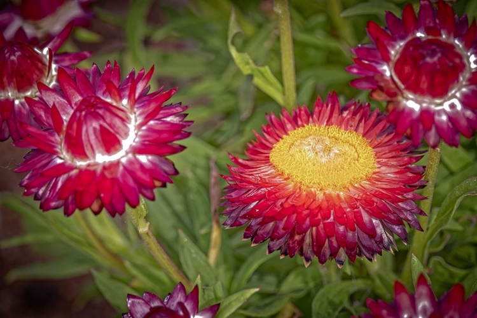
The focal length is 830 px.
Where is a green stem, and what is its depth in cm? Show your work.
Position in the image: (425, 207)
Opposite edges: (409, 283), (441, 141)
Size in pixels = sqrt((441 - 409)^2 + (283 - 141)^2) = 146 px
Actual size ≈ 3.9 cm
Depth = focal length * actual size / size in pixels = 830 * 3.9 / 146 = 22.2 cm
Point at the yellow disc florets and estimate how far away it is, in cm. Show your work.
Position in the image: (324, 157)
Opposite edges: (271, 153), (375, 162)
Size in pixels = sqrt((375 - 271)^2 + (162 - 153)^2) = 104 px
Actual size ≈ 2.6 cm
Depth = focal length * actual size / size in pixels = 830 * 2.6 / 104 = 20.8 cm
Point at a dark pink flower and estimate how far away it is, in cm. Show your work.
Position in the image: (100, 140)
Opposite edges: (18, 171), (186, 106)
Size in pixels = sqrt((186 - 18)^2 + (171 - 106)^2) = 180 px
Actual size ≈ 4.3 cm
Depth = focal length * actual size / size in pixels = 830 * 4.3 / 180 = 19.8 cm
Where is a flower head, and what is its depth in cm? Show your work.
Position in the image: (326, 183)
Opposite edges: (227, 191), (421, 175)
Size in pixels = sqrt((421 - 227)^2 + (191 - 175)^2) = 195 px
Actual size ≈ 4.8 cm
Depth = focal length * actual size / size in pixels = 830 * 4.8 / 195 = 20.4 cm
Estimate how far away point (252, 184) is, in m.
0.204
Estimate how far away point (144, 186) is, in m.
0.193
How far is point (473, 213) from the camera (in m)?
0.261
